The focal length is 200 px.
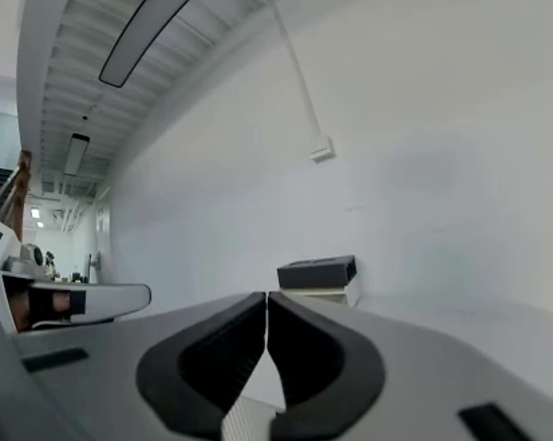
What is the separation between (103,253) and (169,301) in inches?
81.32

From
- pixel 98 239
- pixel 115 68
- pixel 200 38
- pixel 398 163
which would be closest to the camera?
pixel 398 163

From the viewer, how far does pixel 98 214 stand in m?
2.741

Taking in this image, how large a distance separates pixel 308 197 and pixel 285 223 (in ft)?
0.497

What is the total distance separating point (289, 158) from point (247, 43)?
920 millimetres

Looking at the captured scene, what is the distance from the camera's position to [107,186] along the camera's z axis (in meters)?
2.463

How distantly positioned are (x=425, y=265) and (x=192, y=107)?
164.1 cm

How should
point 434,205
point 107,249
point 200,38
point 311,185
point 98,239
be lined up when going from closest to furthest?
point 434,205 → point 311,185 → point 200,38 → point 107,249 → point 98,239

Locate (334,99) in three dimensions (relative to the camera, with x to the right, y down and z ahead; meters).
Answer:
(0.247, -0.496, 0.735)

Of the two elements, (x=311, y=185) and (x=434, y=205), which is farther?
(x=311, y=185)

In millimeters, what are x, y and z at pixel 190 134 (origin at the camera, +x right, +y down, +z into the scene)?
(-606, -599, 1267)

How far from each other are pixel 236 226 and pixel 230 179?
251mm

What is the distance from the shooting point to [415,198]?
1.966 feet

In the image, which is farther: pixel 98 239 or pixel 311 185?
pixel 98 239

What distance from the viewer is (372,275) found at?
67.7 cm

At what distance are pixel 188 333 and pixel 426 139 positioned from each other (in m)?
0.797

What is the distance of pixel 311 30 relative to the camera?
30.14 inches

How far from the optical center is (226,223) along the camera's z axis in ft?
3.451

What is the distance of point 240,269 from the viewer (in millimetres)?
1001

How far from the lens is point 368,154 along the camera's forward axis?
2.219 ft

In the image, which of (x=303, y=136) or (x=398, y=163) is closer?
(x=398, y=163)

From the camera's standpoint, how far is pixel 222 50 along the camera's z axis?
1134 mm

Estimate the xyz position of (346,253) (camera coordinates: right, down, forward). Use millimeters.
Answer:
(253, 123, 729)
